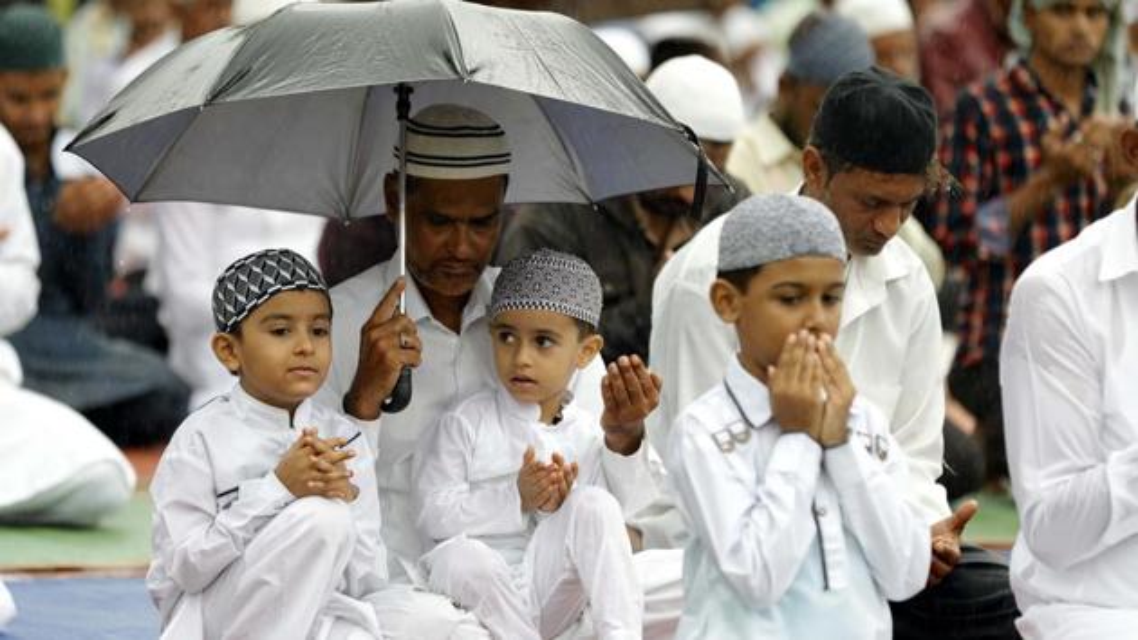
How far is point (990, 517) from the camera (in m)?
21.20
